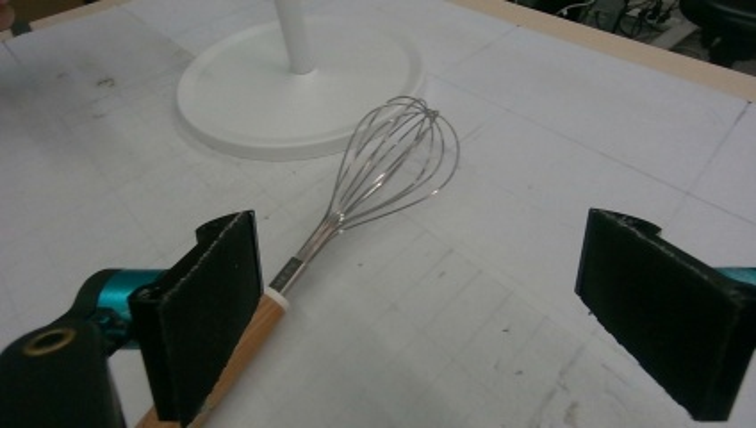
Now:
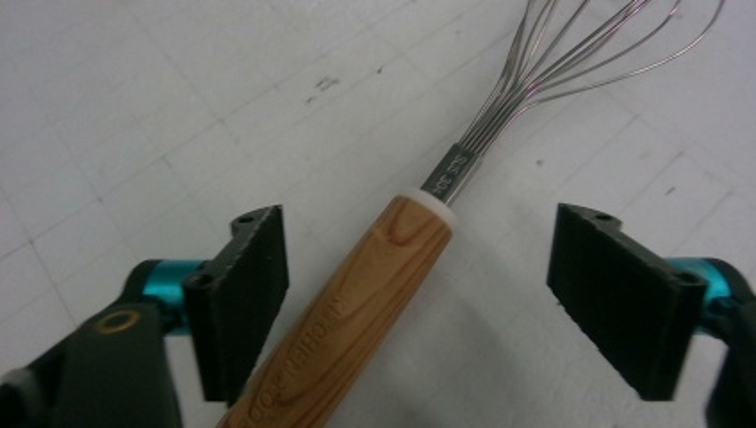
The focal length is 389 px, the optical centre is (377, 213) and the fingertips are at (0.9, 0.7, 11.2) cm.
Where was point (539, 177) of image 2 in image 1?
[359, 273]
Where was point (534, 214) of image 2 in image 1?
[352, 297]
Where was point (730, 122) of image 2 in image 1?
[483, 228]
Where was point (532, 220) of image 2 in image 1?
[350, 300]
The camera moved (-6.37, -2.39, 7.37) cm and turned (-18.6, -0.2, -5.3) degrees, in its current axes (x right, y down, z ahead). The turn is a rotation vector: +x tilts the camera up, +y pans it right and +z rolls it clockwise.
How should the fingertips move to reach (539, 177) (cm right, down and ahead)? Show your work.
Match in image 1: (359, 273)
Lens distortion: small
Without the rotation = (359, 273) rotated by (18.6, 0.2, 5.3) degrees = (361, 144)
Disparity in x = 361 - 539 = -178 px
Pixels from centre = 361 - 377 = -16 px
Depth = (focal length * move right - pixels from centre * move ahead) / disparity = (389 * (-6.37) - (-16) * 7.37) / (-178) = (-2477.93 - (-117.92)) / (-178) = -2360.01 / (-178) = 13.3 cm
Right of the camera = (x - centre x) * depth / focal length = (539 - 377) * 13.3 / 389 = 5.5 cm
Down from the camera = (y - centre y) * depth / focal length = (177 - 213) * 13.3 / 389 = -1.2 cm
Offset = (right, down, depth) - fingertips = (5.5, -1.2, 13.3) - (0.9, 0.7, 11.2) = (4.6, -1.9, 2.1) cm
Would the fingertips close on that exact spot? no
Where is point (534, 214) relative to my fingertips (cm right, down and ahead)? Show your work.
Match in image 1: (352, 297)
Lens distortion: small
Without the rotation = (352, 297) rotated by (18.6, 0.2, 5.3) degrees = (352, 167)
Disparity in x = 352 - 534 = -182 px
Pixels from centre = 352 - 377 = -25 px
Depth = (focal length * move right - pixels from centre * move ahead) / disparity = (389 * (-6.37) - (-25) * 7.37) / (-182) = (-2477.93 - (-184.25)) / (-182) = -2293.68 / (-182) = 12.6 cm
Right of the camera = (x - centre x) * depth / focal length = (534 - 377) * 12.6 / 389 = 5.1 cm
Down from the camera = (y - centre y) * depth / focal length = (214 - 213) * 12.6 / 389 = 0.0 cm
Offset = (right, down, depth) - fingertips = (5.1, 0.0, 12.6) - (0.9, 0.7, 11.2) = (4.2, -0.7, 1.4) cm
Would the fingertips close on that exact spot? maybe
